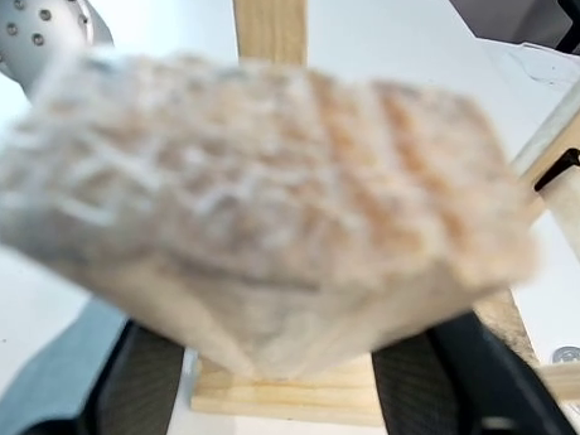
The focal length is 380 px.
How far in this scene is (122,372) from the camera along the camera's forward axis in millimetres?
57

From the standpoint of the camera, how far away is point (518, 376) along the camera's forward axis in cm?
6.2

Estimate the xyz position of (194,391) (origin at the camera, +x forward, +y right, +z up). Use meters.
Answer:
(0.215, -0.056, -0.102)

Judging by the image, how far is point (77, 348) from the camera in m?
0.058

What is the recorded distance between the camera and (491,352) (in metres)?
0.064

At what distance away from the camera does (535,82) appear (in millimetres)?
525

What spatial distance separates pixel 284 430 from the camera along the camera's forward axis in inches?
8.33

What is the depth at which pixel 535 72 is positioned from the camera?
0.542 m

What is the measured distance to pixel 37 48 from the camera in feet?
0.645

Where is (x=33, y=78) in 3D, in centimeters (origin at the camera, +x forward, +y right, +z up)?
(19.8, -13.4, 7.2)

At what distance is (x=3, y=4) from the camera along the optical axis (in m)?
0.187

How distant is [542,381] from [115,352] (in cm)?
6.8

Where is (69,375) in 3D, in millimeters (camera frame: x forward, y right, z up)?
(54, -33, -24)
